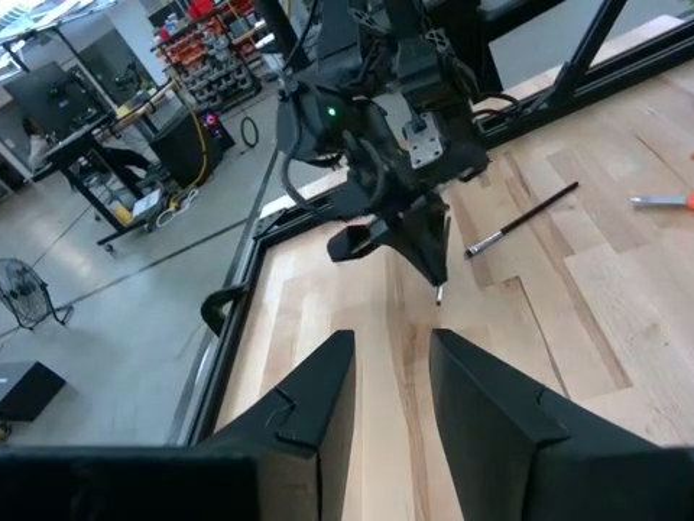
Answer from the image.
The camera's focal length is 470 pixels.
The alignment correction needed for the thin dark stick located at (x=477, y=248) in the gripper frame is 13 cm to the right and 11 cm down.
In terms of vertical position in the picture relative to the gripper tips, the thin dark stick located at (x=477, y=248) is further up.
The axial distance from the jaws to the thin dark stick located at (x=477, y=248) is 41 cm.
